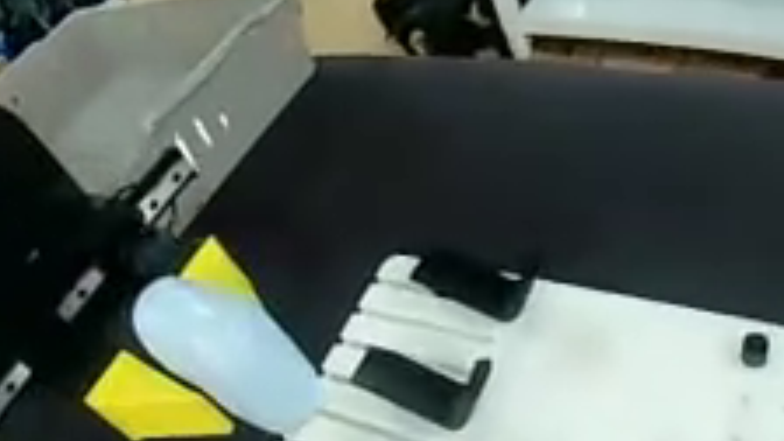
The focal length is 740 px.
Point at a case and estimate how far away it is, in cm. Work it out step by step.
Position in the image: (218, 344)
Edge pixels: (144, 290), (319, 407)
Size in the image = sqrt((319 - 144)**2 + (407 - 290)**2) = 211 px
True size ~ 5.7 cm
Distance from the camera = focal length * true size / size in the image = 740 * 5.7 / 211 = 20.0 cm
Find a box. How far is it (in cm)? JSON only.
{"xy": [99, 71], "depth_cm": 71.9}
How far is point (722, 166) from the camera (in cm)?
35.5
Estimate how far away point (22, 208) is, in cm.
25.0
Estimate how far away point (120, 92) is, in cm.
70.3
